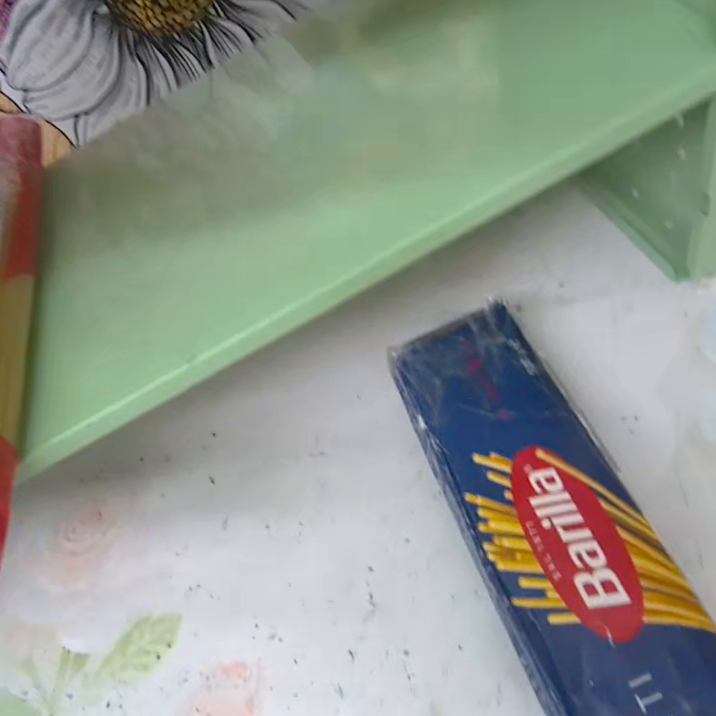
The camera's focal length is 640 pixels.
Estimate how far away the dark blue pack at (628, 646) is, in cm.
23.1
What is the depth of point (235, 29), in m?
0.491
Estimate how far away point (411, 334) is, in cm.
38.7
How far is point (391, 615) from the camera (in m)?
0.308
